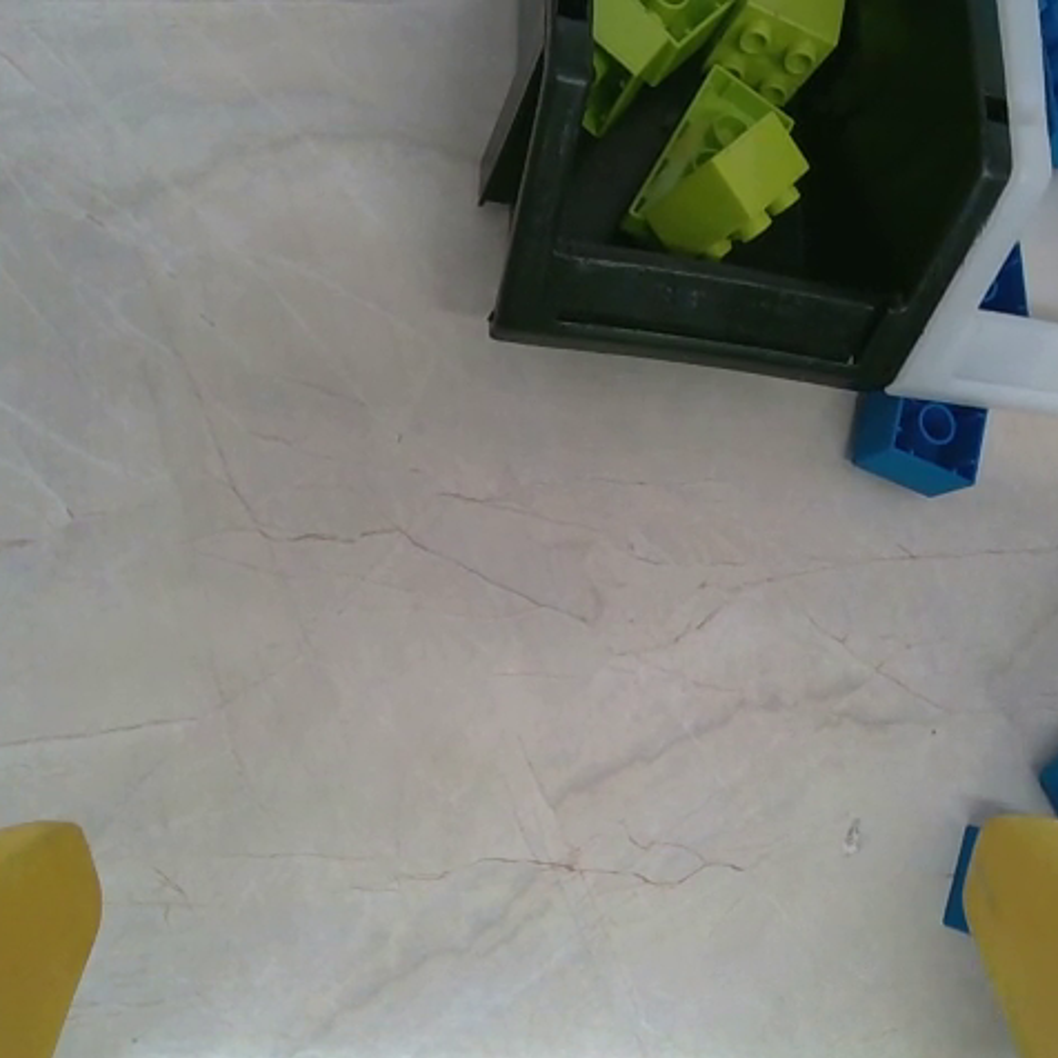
> Provide the 3D position vector of the green legos in the camera's frame, axes x right, y down, z forward, in millimetres.
53, -93, 227
